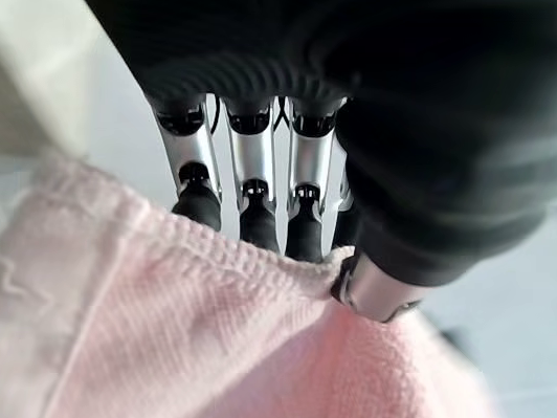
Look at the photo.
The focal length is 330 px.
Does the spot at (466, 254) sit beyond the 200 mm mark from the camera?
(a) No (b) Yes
(a) No
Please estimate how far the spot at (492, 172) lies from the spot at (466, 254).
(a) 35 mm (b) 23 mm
(b) 23 mm
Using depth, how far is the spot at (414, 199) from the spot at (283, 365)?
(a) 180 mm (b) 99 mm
(b) 99 mm
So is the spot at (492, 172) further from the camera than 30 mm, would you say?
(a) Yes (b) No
(a) Yes
